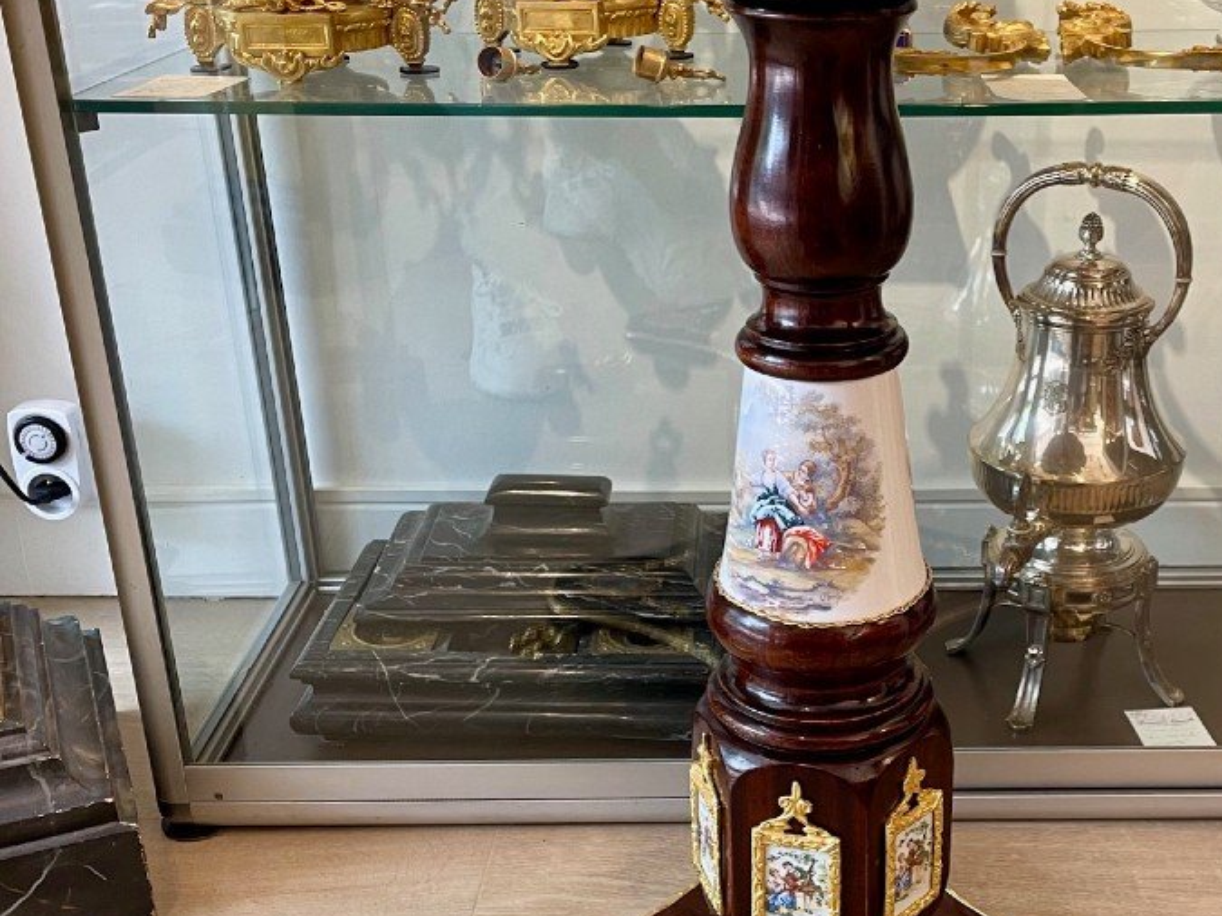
Question: Need the silver coffee pot near (1078, 440)'s length. Roughly is fine.
Answer: 0.4 metres

Question: How far into the scene is the silver coffee pot near (1078, 440), counting from the camera? Roughly is fine.
Answer: 1.6 metres

